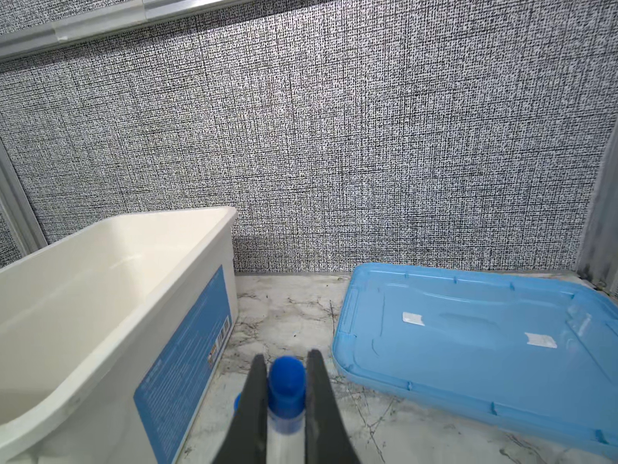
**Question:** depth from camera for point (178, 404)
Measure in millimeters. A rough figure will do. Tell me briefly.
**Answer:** From the lens, point (178, 404) is about 242 millimetres away.

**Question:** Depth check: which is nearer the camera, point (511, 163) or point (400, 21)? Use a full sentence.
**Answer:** From the camera's viewpoint, the closer of point (511, 163) and point (400, 21) is point (400, 21).

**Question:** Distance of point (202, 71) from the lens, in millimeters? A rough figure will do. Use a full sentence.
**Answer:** The estimated depth of point (202, 71) from the camera is 450 millimetres.

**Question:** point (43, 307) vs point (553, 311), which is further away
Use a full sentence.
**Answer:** Given point (43, 307) and point (553, 311), the farther one from the lens is point (553, 311).

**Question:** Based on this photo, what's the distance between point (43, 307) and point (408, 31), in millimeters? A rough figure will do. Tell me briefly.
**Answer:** The distance of point (43, 307) from point (408, 31) is about 623 millimetres.

